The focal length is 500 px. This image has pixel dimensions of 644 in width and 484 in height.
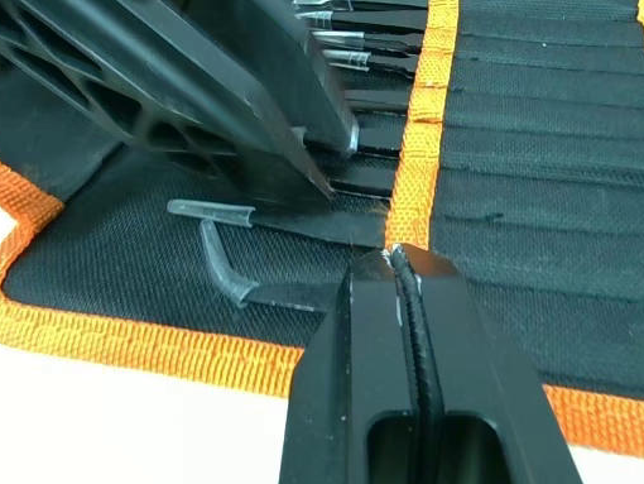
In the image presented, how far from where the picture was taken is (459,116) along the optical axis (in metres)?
0.13

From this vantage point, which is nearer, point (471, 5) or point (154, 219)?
point (154, 219)

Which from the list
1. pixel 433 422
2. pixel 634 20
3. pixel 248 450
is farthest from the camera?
pixel 634 20

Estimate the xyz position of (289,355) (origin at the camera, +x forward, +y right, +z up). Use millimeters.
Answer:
(97, -6, -22)

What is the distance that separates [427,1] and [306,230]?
0.10 meters

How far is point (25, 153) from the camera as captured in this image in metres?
0.13

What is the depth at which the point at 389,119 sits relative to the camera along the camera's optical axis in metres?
0.13

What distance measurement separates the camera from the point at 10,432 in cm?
9.5

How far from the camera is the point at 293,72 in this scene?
12.0 cm

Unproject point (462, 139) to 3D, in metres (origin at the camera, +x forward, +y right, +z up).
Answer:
(0.124, 0.036, 0.026)

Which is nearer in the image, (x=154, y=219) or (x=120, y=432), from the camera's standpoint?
(x=120, y=432)

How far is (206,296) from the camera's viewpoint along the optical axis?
106 mm

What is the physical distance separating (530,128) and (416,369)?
0.09m

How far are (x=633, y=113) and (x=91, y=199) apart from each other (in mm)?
139

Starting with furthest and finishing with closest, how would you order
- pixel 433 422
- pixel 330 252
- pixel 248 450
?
1. pixel 330 252
2. pixel 248 450
3. pixel 433 422

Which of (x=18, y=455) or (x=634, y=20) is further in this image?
(x=634, y=20)

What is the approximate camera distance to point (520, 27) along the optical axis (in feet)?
0.50

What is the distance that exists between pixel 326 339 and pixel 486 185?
6.5 cm

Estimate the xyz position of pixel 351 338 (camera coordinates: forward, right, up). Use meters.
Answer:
(0.066, 0.004, -0.013)

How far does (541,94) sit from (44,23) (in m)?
0.12

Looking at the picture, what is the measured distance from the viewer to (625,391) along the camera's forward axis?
8.5 centimetres

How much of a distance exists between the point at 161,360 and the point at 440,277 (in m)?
0.06

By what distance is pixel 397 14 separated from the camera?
15.9cm
